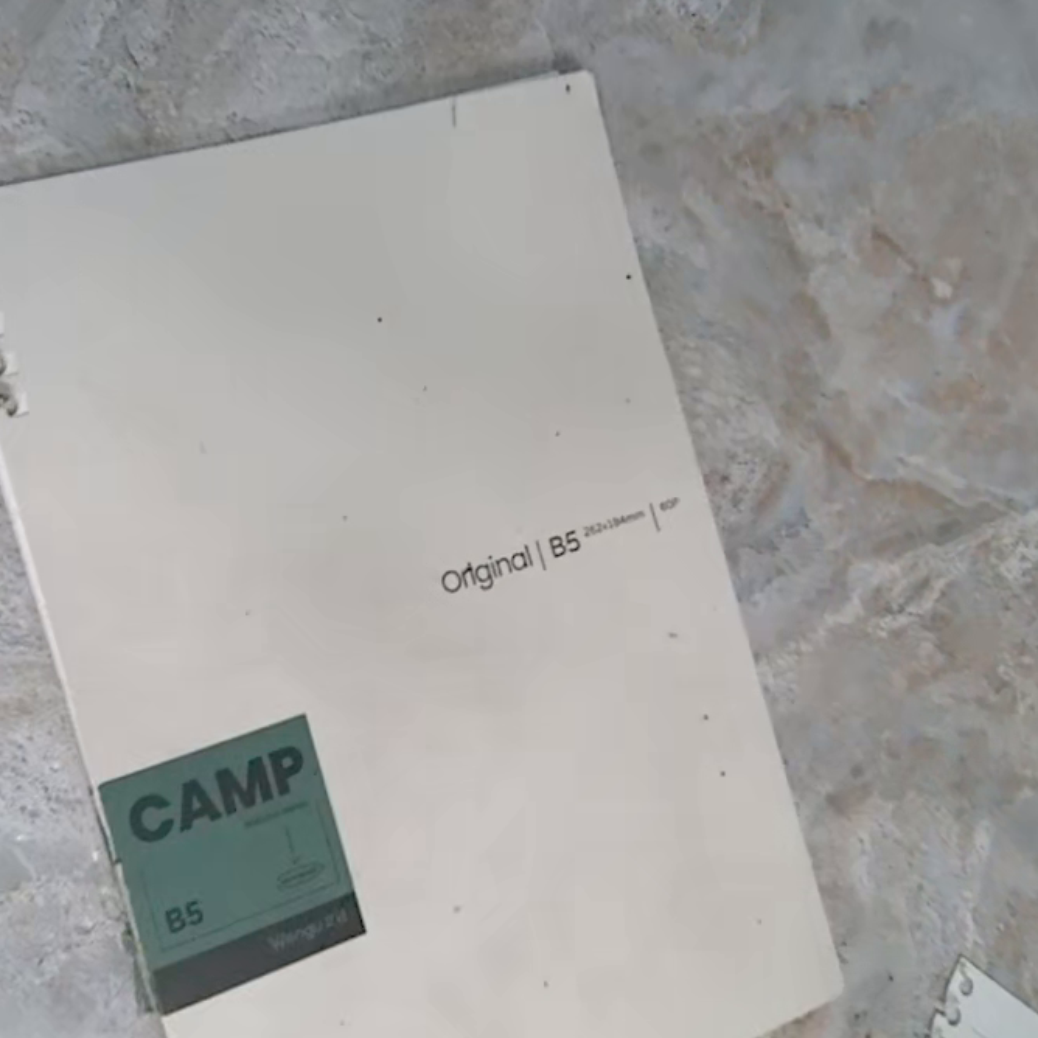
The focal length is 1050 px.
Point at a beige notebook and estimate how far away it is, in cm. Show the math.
Position in the image: (306, 369)
Edges: (82, 748), (726, 570)
Apparent span = √((726 − 82)² + (748 − 570)²) = 668 px
Real span ≈ 18.8 cm
Depth = focal length × real span / apparent span = 1050 × 18.8 / 668 = 29.6 cm
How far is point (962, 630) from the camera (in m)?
0.33
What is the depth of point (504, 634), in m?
0.29
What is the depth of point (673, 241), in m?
0.32
